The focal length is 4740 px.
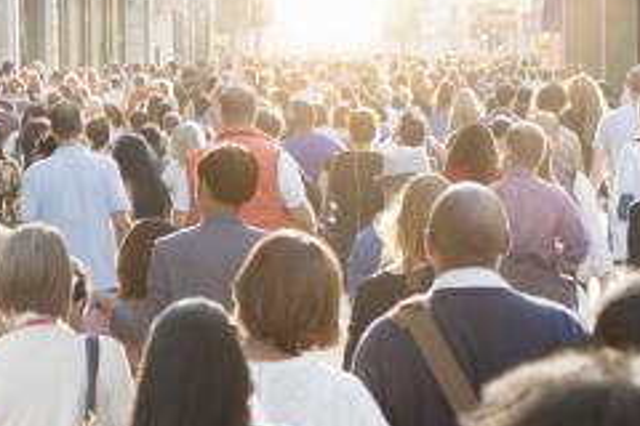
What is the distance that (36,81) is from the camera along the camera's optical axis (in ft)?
184

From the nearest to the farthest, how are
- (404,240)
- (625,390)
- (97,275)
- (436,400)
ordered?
(625,390) → (436,400) → (404,240) → (97,275)

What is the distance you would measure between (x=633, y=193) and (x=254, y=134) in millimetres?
3119

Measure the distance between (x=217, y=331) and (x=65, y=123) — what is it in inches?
612

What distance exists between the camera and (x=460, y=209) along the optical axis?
1252 cm

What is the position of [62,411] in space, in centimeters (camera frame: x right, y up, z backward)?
(-66, -51, -1221)

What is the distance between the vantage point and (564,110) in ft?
113

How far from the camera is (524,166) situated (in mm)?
20788

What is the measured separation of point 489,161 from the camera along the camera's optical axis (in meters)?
20.3

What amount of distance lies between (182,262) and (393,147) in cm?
1318

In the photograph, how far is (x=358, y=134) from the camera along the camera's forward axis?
3083 centimetres

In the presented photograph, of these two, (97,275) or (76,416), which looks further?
(97,275)

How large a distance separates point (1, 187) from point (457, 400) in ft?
71.0

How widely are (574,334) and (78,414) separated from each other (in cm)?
129

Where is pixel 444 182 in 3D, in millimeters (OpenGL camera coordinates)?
(426, 105, -16303)

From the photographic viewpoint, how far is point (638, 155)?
26342mm

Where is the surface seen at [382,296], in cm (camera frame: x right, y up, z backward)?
(21, -28, -1594)

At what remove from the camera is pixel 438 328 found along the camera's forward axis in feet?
40.1

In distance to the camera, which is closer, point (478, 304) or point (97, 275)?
point (478, 304)

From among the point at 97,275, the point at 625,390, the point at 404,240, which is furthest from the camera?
the point at 97,275

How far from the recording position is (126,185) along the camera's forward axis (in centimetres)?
2688

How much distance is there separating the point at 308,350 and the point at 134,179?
50.2 feet

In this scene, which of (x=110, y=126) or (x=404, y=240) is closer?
(x=404, y=240)
